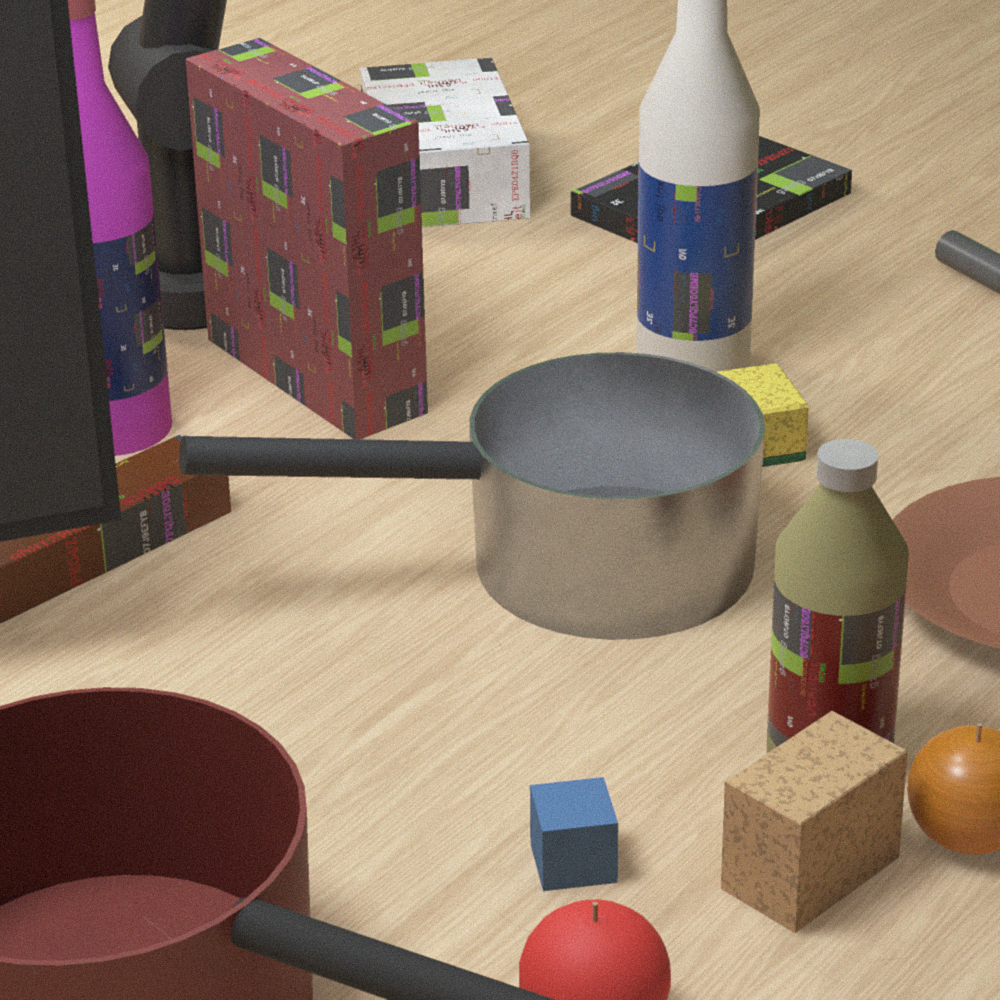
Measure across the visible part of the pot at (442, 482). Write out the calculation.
True size ≈ 32.8 cm
Edges: (180, 463), (758, 506)
Apparent size = sqrt((758 - 180)^2 + (506 - 463)^2) = 580 px
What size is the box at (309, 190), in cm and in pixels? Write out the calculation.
True size ≈ 23.4 cm
Edges: (299, 58), (328, 421)
Apparent size = sqrt((328 - 299)^2 + (421 - 58)^2) = 364 px
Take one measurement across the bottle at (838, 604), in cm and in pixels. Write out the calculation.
True size ≈ 14.2 cm
Edges: (833, 711), (848, 439)
Apparent size = sqrt((848 - 833)^2 + (711 - 439)^2) = 272 px
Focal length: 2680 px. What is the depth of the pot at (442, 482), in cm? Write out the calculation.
Depth = focal length * true size / apparent size = 2680 * 32.8 / 580 = 151.6 cm
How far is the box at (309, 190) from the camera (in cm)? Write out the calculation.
Depth = focal length * true size / apparent size = 2680 * 23.4 / 364 = 172.3 cm
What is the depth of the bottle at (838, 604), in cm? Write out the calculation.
Depth = focal length * true size / apparent size = 2680 * 14.2 / 272 = 139.9 cm
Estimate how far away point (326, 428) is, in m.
1.731
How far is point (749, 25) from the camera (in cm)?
231.6
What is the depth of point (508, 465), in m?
1.614
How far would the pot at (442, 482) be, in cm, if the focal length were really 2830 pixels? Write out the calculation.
Depth = focal length * true size / apparent size = 2830 * 32.8 / 580 = 160.0 cm
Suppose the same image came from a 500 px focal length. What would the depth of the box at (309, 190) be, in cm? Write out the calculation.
Depth = focal length * true size / apparent size = 500 * 23.4 / 364 = 32.1 cm
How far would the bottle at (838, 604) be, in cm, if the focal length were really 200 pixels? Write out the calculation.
Depth = focal length * true size / apparent size = 200 * 14.2 / 272 = 10.4 cm
